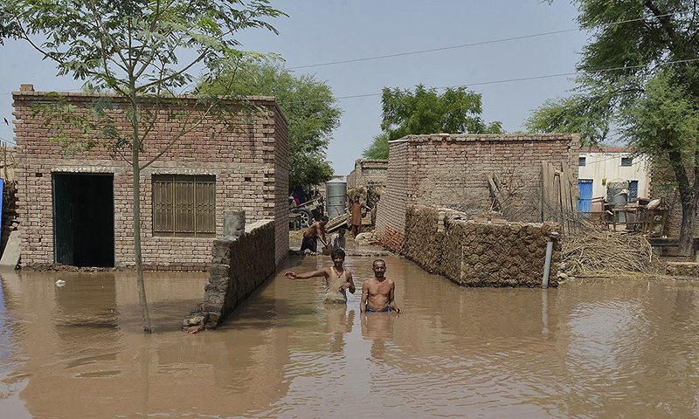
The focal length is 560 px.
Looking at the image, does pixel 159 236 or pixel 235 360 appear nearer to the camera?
pixel 235 360

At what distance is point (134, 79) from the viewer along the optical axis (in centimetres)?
724

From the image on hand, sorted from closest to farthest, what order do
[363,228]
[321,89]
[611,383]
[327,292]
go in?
1. [611,383]
2. [327,292]
3. [363,228]
4. [321,89]

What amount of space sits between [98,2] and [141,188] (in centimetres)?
633

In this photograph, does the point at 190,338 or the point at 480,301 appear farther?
the point at 480,301

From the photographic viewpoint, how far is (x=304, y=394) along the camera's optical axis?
212 inches

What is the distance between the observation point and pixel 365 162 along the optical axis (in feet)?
86.1

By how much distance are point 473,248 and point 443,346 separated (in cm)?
445

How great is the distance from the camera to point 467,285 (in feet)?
37.6

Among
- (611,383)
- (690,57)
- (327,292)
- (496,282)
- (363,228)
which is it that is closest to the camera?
(611,383)

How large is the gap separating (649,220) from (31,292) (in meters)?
21.2

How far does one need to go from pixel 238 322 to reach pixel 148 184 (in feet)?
19.3

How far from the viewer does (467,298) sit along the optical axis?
1051cm

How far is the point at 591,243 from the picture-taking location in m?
13.5

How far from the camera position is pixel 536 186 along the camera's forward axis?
49.8ft

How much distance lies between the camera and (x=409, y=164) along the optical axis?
611 inches

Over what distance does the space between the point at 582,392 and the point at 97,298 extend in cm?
801

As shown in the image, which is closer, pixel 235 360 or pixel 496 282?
pixel 235 360

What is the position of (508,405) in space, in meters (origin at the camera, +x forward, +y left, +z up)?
(5.18, -1.47, -1.81)

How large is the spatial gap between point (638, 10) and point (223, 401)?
18939 millimetres

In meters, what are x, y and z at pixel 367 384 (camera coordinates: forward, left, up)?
(5.67, -0.18, -1.77)

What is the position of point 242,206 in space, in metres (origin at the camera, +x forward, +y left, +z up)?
(12.81, 2.45, 0.07)

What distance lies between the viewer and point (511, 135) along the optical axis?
15.2 m
